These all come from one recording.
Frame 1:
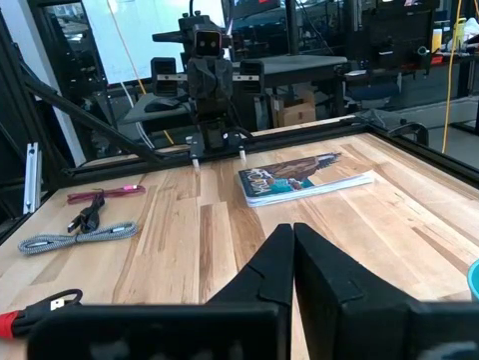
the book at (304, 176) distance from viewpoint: 563 mm
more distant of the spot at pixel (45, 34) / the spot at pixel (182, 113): the spot at pixel (45, 34)
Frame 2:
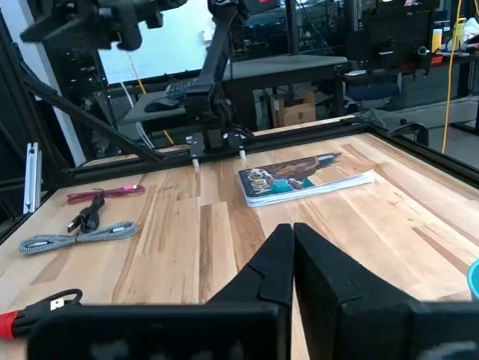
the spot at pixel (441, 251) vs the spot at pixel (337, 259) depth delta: 265 mm
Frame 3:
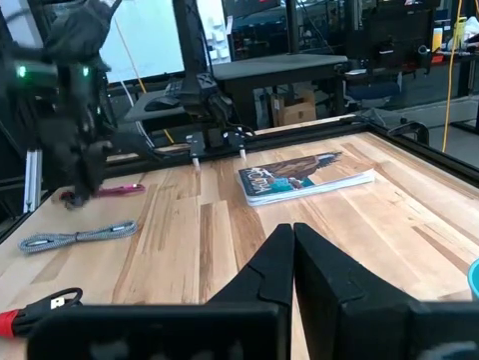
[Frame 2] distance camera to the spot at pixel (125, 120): 1043 mm
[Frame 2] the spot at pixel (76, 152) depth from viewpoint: 3509 mm
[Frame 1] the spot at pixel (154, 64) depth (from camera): 534 mm
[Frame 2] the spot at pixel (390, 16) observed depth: 2036 mm
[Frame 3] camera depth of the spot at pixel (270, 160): 675 mm
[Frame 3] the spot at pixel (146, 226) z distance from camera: 505 mm
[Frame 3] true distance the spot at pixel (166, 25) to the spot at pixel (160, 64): 330 mm
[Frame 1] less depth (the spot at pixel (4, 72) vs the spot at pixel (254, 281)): the spot at pixel (254, 281)
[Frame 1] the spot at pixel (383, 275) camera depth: 325 mm
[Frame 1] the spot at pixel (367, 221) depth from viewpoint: 418 mm
